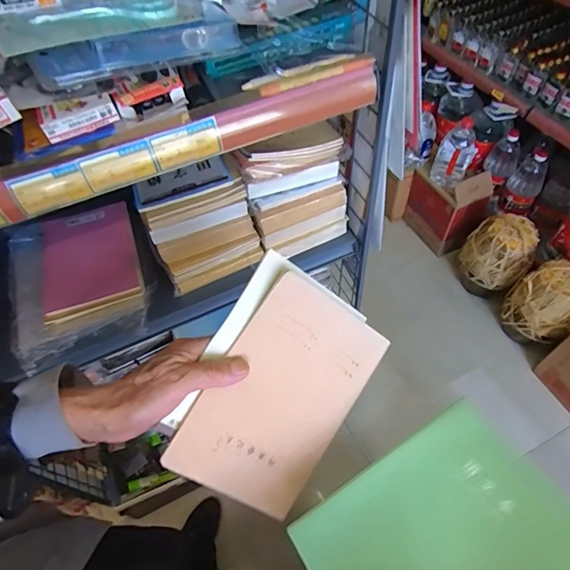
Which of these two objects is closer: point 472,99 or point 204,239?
point 204,239

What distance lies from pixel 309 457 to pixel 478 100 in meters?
1.619

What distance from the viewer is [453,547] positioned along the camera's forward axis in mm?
328

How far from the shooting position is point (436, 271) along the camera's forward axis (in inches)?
66.74

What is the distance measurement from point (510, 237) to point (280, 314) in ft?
4.148

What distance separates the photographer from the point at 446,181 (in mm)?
1557

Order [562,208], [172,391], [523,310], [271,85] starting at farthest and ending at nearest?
[562,208] > [523,310] > [271,85] > [172,391]

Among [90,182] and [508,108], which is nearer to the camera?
[90,182]

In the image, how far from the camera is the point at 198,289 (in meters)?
0.664

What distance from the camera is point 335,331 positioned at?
40.0 cm

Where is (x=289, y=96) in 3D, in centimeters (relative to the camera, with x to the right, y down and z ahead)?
(0.5, -20.6, 45.1)

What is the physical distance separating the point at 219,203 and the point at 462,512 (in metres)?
0.476

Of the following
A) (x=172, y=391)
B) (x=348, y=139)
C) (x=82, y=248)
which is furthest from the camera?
(x=82, y=248)

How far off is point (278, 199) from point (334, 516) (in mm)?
441

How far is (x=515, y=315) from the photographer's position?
1.374 metres

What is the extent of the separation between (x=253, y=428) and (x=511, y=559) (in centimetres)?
22.7

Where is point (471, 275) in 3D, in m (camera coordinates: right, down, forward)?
(0.696, -0.036, 1.524)

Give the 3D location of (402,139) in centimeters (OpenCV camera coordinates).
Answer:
(15.7, -19.4, 55.0)

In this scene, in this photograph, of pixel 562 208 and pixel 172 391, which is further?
pixel 562 208

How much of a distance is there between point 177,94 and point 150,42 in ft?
0.160

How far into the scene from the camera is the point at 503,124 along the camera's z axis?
1534mm

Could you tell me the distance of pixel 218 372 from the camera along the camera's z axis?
1.139ft

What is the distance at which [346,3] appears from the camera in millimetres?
475
